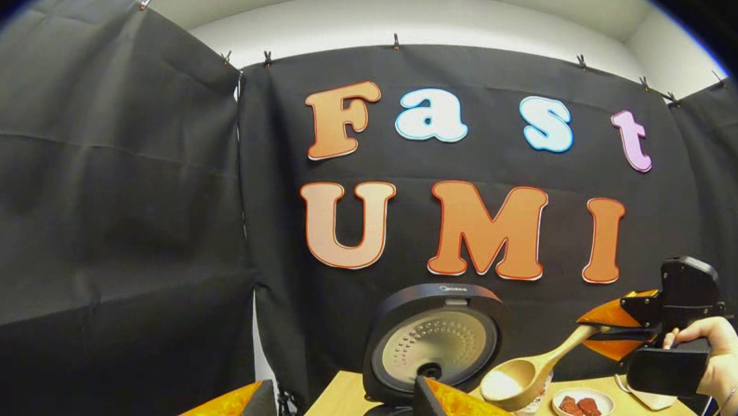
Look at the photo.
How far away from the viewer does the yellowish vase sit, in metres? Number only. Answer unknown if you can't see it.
unknown
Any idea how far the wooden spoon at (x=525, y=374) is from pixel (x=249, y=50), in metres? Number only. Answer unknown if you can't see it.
1.385
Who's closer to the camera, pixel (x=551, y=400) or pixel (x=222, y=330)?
pixel (x=551, y=400)
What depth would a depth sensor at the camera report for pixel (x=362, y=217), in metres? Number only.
0.867
